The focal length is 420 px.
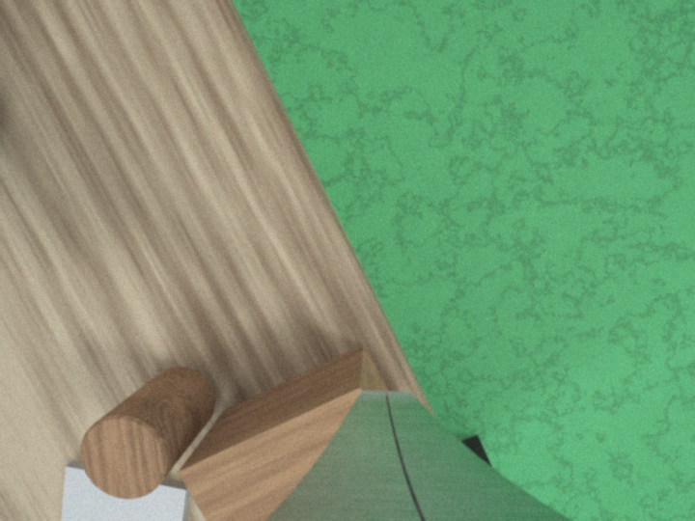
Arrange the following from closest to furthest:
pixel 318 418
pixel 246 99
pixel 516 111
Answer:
pixel 318 418, pixel 246 99, pixel 516 111

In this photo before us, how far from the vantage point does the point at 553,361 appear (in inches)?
39.89

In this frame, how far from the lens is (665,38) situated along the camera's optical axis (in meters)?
0.912

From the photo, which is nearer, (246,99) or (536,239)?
(246,99)

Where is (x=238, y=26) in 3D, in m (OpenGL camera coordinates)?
(-0.055, 0.119, -0.215)

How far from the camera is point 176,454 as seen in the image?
19.2cm

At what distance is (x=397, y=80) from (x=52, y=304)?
0.884 m

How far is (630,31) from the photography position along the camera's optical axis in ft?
3.000

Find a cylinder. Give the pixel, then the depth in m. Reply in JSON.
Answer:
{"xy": [147, 433], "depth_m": 0.181}

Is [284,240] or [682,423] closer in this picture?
[284,240]

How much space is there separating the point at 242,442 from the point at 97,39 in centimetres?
21.4

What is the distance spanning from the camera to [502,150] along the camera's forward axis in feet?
3.153

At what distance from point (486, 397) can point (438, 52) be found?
2.689 ft

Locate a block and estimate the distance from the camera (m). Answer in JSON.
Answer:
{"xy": [274, 439], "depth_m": 0.180}

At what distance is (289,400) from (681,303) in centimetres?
111.7

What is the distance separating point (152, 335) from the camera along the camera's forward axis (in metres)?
0.237

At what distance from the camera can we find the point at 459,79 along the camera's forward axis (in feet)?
3.111

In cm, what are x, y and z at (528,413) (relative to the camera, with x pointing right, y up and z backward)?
(44.3, -37.5, -103.3)

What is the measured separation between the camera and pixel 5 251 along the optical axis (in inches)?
9.31
